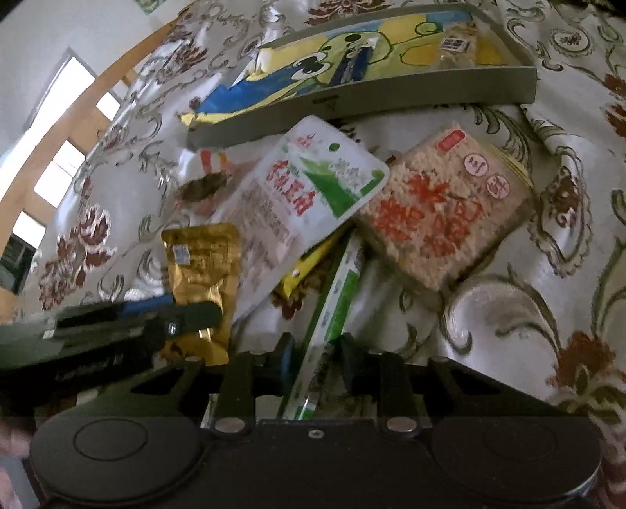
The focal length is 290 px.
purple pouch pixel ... can't see any purple pouch
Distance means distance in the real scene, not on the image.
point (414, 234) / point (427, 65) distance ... 22 centimetres
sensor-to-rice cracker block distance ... 15 centimetres
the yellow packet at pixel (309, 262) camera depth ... 17 centimetres
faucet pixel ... faucet not found
